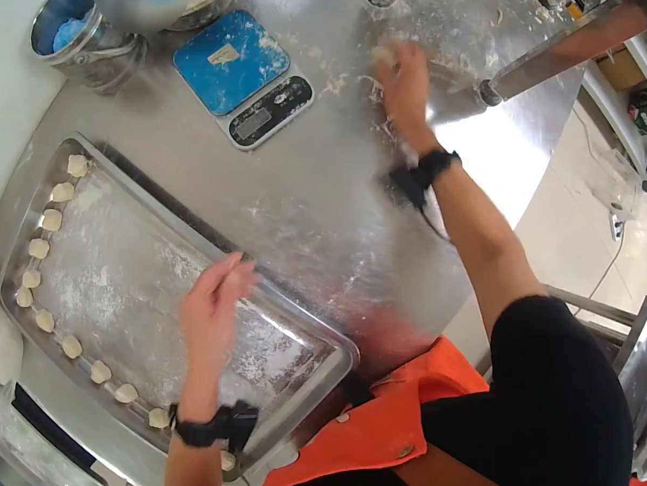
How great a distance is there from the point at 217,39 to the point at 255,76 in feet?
0.289

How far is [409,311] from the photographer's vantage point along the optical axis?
0.508 m

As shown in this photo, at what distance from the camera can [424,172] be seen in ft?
1.406

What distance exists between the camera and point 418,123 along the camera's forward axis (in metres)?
0.412

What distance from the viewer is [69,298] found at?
1.464 feet

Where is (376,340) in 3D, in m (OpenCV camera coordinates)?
(0.084, 0.155, 0.506)

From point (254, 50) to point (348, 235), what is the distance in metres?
0.306

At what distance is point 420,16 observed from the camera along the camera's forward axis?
0.453 meters

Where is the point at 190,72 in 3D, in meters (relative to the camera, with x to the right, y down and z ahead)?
(-0.190, -0.244, 0.404)

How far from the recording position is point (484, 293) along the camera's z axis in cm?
33.2

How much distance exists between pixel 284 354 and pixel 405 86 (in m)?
0.428

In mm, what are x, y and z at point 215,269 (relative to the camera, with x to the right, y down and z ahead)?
(-116, 30, 342)

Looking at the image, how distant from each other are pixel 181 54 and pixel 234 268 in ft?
1.071

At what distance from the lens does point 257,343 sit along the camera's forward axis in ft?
1.599

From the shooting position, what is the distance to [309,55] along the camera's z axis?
0.448 m

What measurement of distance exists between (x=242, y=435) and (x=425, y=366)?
11.27 inches

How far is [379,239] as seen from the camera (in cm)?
49.4

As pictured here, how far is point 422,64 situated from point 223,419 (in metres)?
0.513
